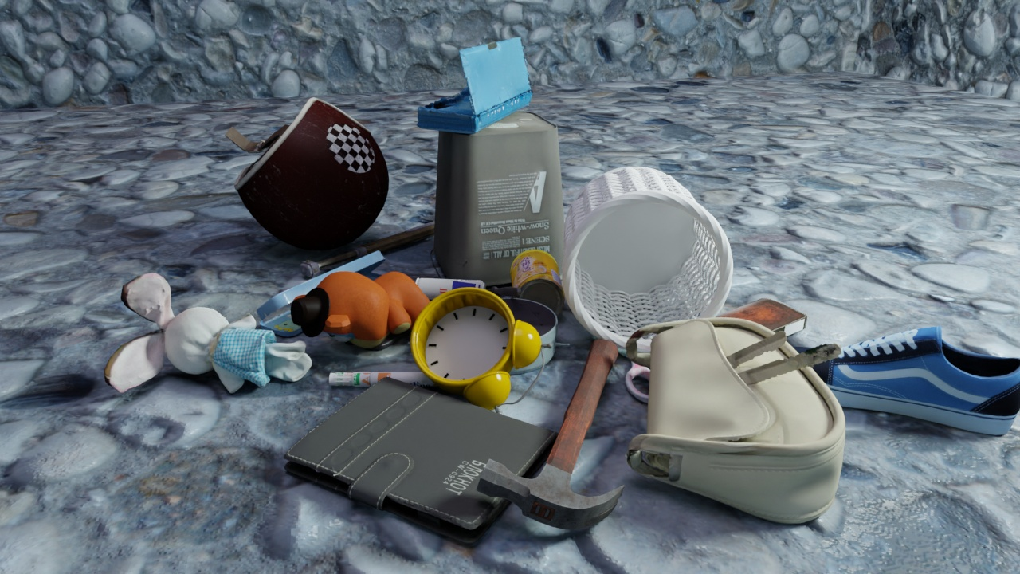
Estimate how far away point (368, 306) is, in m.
0.824
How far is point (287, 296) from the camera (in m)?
0.967
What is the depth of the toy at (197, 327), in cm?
82.1
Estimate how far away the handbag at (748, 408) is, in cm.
68.1
